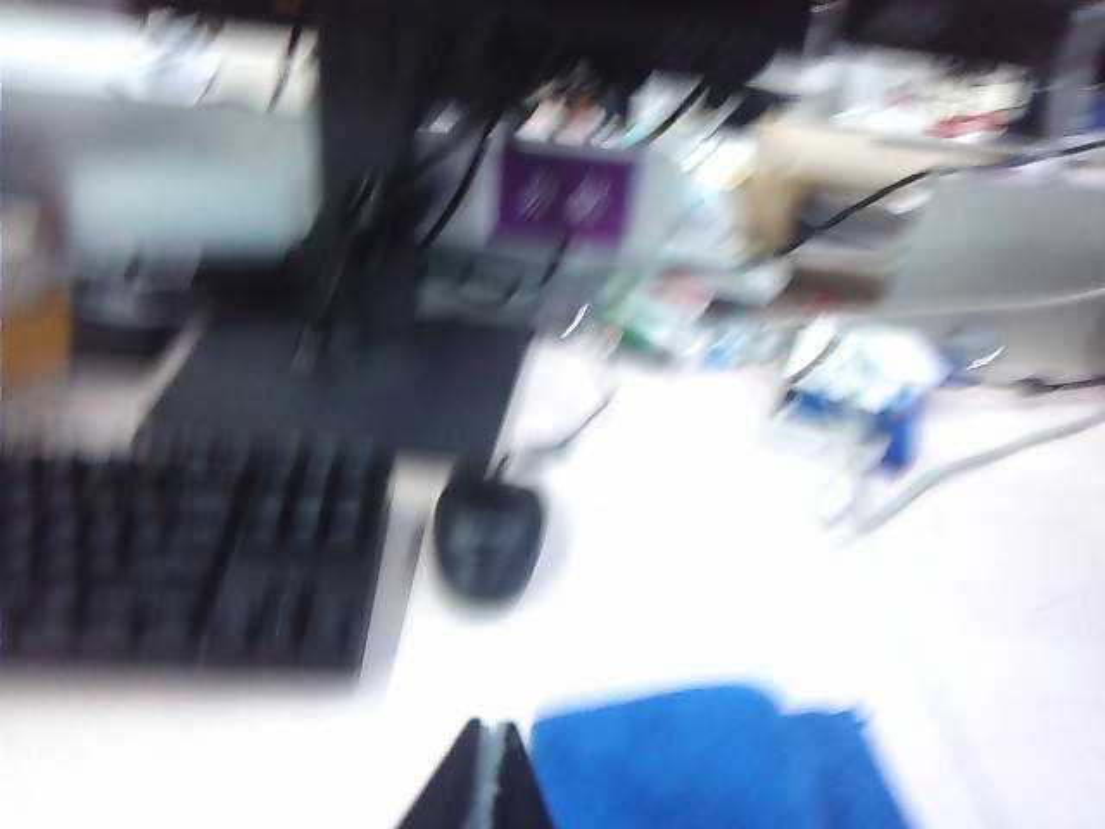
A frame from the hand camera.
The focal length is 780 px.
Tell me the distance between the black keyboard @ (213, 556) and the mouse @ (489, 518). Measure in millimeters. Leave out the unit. 134
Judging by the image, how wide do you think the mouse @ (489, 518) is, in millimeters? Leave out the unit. 58
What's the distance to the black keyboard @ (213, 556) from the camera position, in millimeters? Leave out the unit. 372
